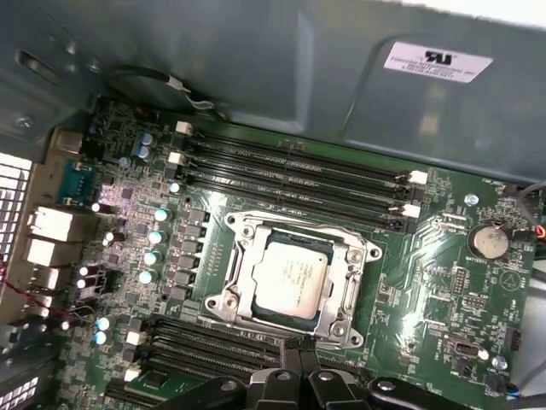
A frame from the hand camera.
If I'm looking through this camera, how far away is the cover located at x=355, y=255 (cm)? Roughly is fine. 21 cm
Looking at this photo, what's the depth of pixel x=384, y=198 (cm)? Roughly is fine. 21 cm
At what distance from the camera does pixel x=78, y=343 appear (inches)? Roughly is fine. 9 in
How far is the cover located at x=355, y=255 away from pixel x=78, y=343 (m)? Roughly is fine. 0.19 m
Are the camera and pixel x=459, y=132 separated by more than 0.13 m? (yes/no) yes
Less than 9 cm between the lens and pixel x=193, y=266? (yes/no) no
